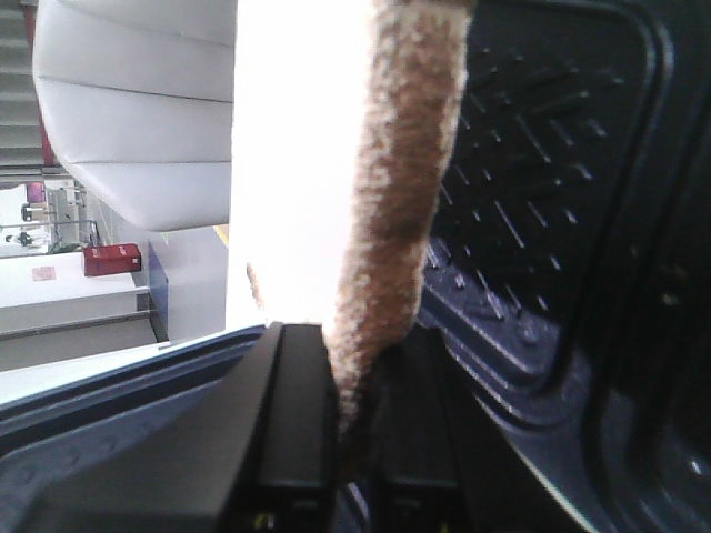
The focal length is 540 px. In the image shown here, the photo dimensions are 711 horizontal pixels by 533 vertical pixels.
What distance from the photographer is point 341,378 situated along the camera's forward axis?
0.335 ft

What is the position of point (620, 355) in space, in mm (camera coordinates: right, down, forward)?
(64, 28, 134)

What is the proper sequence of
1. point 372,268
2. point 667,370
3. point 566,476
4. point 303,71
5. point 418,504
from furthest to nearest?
1. point 303,71
2. point 566,476
3. point 667,370
4. point 372,268
5. point 418,504

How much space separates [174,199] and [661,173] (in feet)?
3.28

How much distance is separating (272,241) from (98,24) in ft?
2.85

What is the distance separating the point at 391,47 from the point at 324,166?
0.230 ft

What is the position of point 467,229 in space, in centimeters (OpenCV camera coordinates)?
(3.7, -0.4, 18.2)

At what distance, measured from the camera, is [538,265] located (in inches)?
6.11

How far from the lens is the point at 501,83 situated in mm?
163

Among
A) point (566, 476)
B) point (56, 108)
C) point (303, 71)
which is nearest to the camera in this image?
point (566, 476)

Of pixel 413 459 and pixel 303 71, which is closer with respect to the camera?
pixel 413 459

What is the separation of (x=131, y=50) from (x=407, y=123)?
38.97 inches

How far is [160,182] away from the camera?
1034 millimetres

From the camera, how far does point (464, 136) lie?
0.589 ft

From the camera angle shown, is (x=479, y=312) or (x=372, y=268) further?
(x=479, y=312)

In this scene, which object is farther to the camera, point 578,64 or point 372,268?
point 578,64

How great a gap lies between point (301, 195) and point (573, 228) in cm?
8.0

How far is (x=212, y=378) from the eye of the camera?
0.755 feet

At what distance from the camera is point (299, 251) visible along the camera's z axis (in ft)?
0.58

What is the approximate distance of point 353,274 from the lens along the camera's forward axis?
3.73 inches

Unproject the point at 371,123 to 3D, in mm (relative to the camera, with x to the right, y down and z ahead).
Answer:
(2, -18, 85)

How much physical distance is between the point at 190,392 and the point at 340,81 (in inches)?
5.85

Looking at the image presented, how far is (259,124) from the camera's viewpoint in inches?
9.59
